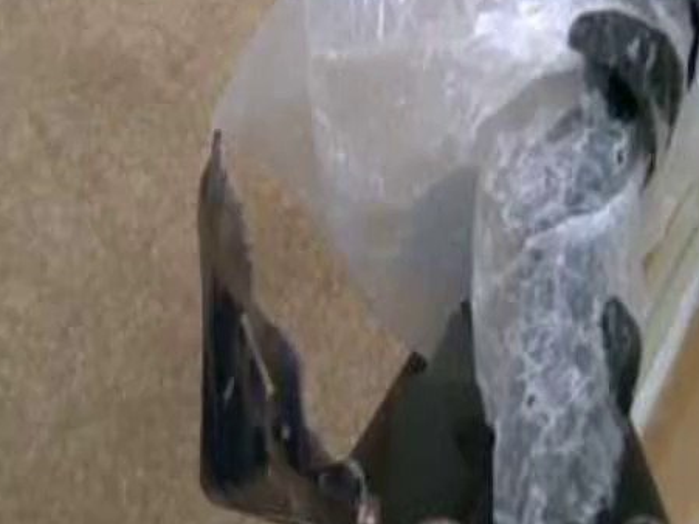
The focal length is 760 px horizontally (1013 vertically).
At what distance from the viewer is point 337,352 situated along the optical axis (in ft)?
1.287

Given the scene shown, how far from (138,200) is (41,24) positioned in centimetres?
11.7

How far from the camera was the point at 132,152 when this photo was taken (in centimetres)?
44.3

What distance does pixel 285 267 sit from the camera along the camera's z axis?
0.415 m

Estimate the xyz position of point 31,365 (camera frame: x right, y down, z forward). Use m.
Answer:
(-0.150, 0.038, 0.372)

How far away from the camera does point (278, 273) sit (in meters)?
0.413

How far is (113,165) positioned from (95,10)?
97mm

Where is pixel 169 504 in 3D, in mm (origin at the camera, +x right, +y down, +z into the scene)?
(-82, 84, 349)

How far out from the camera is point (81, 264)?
403mm

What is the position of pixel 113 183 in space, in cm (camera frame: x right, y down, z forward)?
(-12.7, -3.1, 43.0)

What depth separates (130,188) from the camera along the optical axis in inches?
16.98

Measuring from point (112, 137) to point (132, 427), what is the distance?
140mm

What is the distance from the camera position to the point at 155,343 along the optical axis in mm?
387

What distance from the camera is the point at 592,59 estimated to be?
0.131 m

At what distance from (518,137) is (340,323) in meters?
0.275

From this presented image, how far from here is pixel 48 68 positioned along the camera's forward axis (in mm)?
463
